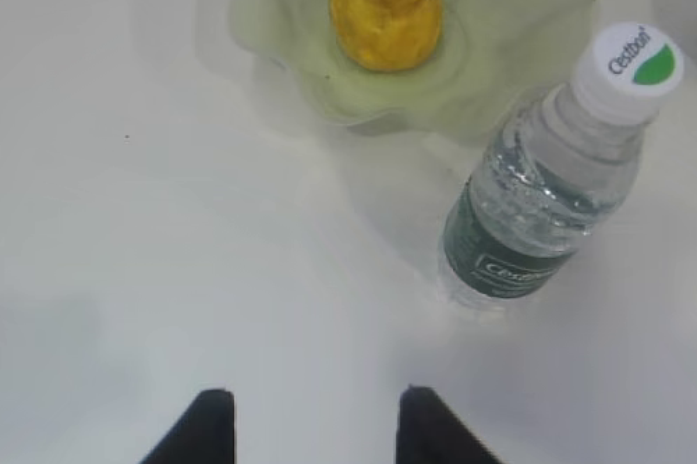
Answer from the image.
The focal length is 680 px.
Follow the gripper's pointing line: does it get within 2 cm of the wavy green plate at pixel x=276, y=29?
No
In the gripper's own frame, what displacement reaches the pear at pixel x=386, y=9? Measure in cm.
Right by 4.3 cm, up by 6.4 cm and forward by 31.0 cm
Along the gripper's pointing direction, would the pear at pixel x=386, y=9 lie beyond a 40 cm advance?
No
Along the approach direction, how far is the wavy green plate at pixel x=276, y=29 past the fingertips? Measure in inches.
13.2 in
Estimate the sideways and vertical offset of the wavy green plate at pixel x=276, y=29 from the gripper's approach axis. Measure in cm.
Left by 2.0 cm and up by 5.2 cm
